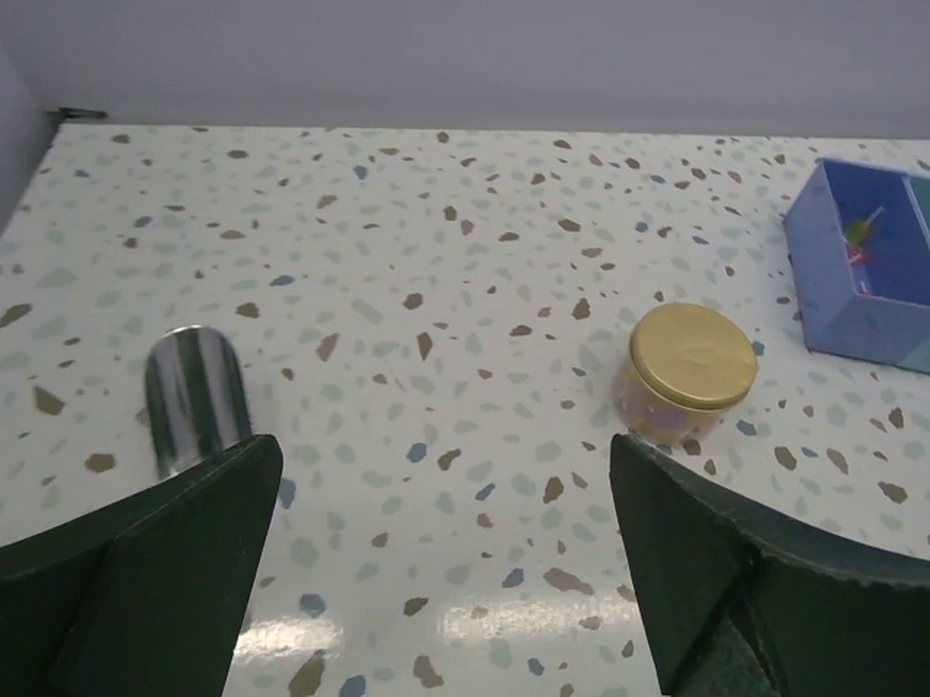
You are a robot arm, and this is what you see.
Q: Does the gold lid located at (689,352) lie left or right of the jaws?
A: right
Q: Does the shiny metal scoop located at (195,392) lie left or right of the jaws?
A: left
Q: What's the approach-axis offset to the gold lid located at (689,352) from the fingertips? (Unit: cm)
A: 16.8
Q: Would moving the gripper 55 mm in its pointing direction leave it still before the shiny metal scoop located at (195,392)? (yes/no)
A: yes
